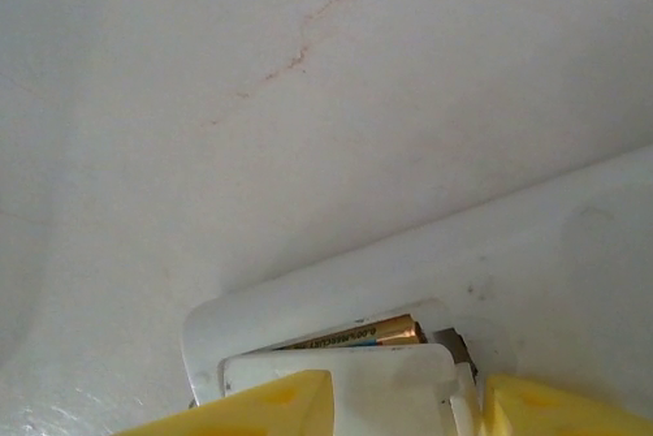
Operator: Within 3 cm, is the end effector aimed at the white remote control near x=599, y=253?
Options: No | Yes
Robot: No
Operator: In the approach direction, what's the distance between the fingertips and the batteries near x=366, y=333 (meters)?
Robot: 0.011 m.
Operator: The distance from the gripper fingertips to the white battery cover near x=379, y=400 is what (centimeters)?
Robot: 0.6 cm.
